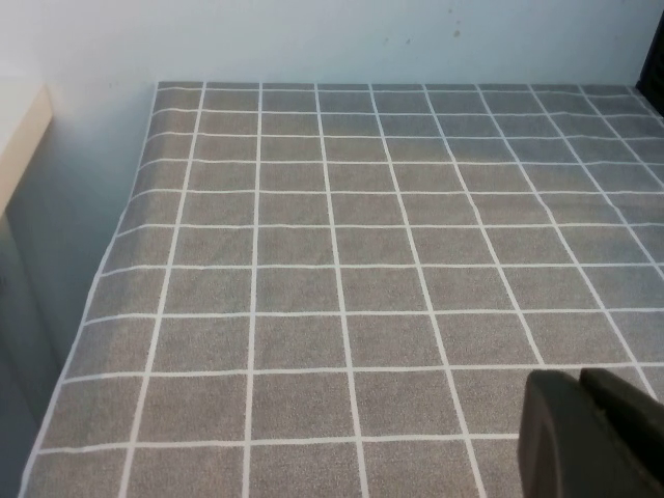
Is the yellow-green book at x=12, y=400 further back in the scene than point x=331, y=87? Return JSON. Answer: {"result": null}
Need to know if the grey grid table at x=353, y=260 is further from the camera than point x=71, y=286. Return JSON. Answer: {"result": false}
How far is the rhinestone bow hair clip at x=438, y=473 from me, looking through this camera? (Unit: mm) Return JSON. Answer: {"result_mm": null}
